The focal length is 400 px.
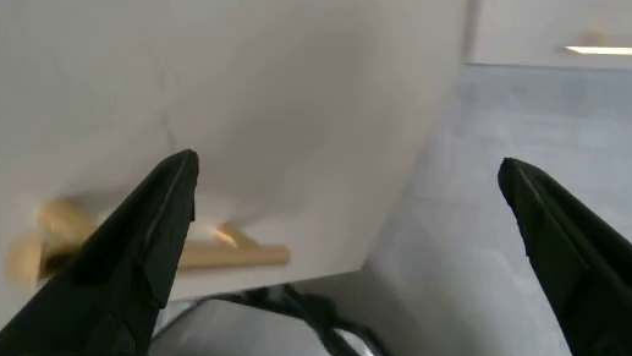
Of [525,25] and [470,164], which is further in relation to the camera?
[470,164]

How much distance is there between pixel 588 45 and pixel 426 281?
45.1 cm

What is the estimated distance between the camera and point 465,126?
74.0cm

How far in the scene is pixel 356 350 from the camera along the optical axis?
0.51 m

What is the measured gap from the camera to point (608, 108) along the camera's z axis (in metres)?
0.67

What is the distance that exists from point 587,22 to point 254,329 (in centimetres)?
59.3

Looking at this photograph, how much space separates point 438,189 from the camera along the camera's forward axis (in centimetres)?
74.1

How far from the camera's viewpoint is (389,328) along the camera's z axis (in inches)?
28.78

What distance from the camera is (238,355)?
0.55 m

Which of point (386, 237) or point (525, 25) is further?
point (386, 237)

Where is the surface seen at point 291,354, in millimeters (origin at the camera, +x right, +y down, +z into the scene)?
(-33, 235, 531)

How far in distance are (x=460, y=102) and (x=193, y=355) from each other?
2.054 feet

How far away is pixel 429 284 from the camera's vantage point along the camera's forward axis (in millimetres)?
719

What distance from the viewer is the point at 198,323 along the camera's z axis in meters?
0.58

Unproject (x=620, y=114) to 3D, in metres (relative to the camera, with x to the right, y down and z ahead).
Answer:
(0.521, -0.109, 0.665)

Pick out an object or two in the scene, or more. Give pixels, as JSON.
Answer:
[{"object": "handle", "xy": [238, 246]}]

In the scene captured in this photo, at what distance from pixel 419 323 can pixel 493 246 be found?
0.627ft

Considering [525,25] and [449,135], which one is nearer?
[525,25]
